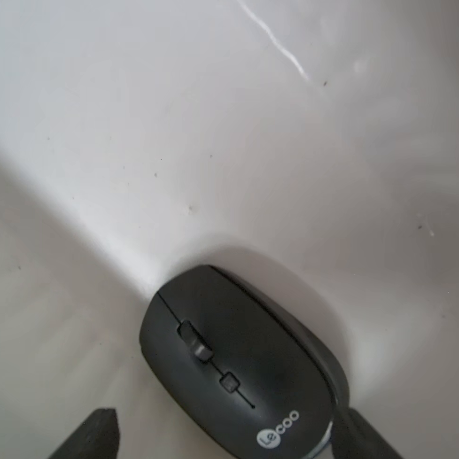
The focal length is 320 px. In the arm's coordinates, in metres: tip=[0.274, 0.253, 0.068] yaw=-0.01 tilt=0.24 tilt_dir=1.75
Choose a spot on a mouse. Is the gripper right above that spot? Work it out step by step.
Mouse: pixel (234, 372)
Spot straight below the gripper: (233, 360)
Gap right in the image ≈ 0.000 m
Gap up in the image ≈ -0.005 m
Image right, in the arm's axes = (cos(yaw), sin(yaw)) = (cos(-0.01), sin(-0.01)) = (1.000, -0.010)
Image up, in the arm's axes = (-sin(yaw), cos(yaw)) = (0.010, 1.000)
Move = gap right × image right + gap up × image up = 0.000 × (1.000, -0.010) + (-0.005) × (0.010, 1.000) = (0.000, -0.005) m
New position = tip + move = (0.274, 0.253) + (0.000, -0.005) = (0.274, 0.248) m
Length of the move = √(0.000² + (-0.005)²) = 0.005 m
Lined up (within 0.02 m)? 0.005 < 0.02, so yes
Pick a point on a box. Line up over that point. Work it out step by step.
Box: pixel (39, 112)
Spot straight below the gripper: (233, 360)
Gap right in the image ≈ -0.082 m
Gap up in the image ≈ 0.090 m
Image right, in the arm's axes = (cos(yaw), sin(yaw)) = (cos(-0.01), sin(-0.01)) = (1.000, -0.010)
Image up, in the arm's axes = (-sin(yaw), cos(yaw)) = (0.010, 1.000)
Move = gap right × image right + gap up × image up = -0.082 × (1.000, -0.010) + 0.090 × (0.010, 1.000) = (-0.081, 0.091) m
New position = tip + move = (0.274, 0.253) + (-0.081, 0.091) = (0.193, 0.344) m
Length of the move = √((-0.081)² + 0.091²) = 0.122 m
Lined up already (within 0.02 m)? 0.122 ≥ 0.02, so no
